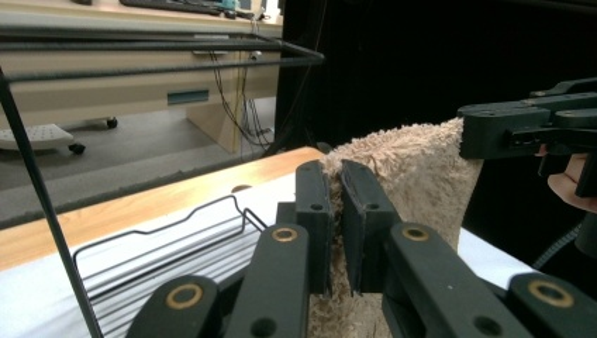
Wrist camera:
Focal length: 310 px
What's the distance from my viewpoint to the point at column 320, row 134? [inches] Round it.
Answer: 67
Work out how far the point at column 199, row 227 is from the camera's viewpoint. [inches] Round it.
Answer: 17
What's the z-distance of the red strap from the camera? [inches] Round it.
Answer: not found
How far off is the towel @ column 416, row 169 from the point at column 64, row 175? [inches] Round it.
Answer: 67
